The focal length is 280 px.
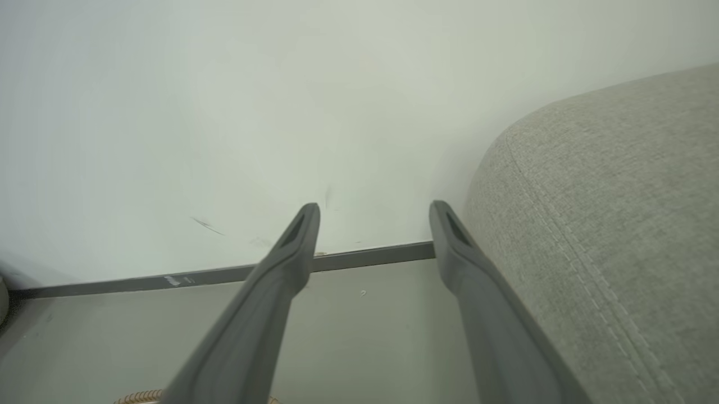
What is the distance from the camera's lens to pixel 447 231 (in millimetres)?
91

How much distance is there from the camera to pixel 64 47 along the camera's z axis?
31.9 centimetres

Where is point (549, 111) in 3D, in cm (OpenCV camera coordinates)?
(14.6, -6.8, 21.1)

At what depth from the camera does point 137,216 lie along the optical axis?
0.52 m

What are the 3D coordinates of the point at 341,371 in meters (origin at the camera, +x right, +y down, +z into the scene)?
(-0.028, 0.267, 0.428)

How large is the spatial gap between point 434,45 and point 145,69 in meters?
0.35

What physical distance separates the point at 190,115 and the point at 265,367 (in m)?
0.40

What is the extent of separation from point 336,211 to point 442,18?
1.027ft

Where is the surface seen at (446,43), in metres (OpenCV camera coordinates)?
(0.093, -0.167, 0.295)

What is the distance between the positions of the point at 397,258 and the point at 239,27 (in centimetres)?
44.5

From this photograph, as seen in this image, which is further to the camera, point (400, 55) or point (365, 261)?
point (365, 261)

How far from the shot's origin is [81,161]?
17.26 inches

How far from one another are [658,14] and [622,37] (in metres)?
0.04

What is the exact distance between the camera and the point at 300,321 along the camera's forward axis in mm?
513

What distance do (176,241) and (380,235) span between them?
1.382 feet

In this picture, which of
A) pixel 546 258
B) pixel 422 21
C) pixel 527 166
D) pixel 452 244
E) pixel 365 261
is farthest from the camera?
pixel 365 261

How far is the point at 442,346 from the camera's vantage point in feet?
1.37

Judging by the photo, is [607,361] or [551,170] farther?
[551,170]

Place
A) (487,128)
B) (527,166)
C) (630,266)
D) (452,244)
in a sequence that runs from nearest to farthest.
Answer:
(452,244)
(630,266)
(527,166)
(487,128)

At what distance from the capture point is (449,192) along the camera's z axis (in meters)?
0.44

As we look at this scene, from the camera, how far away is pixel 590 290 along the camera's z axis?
4.65 inches

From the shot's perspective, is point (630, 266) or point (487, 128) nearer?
point (630, 266)

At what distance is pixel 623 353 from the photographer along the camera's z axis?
9.8 centimetres
